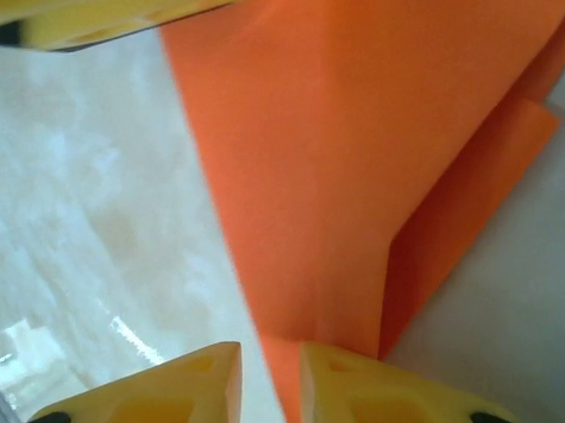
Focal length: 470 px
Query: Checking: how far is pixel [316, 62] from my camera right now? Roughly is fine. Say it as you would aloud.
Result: eight centimetres
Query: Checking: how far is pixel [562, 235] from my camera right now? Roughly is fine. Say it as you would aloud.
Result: seven centimetres
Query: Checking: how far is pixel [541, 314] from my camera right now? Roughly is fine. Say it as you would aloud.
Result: seven centimetres
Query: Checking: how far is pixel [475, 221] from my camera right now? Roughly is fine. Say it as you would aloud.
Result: eight centimetres
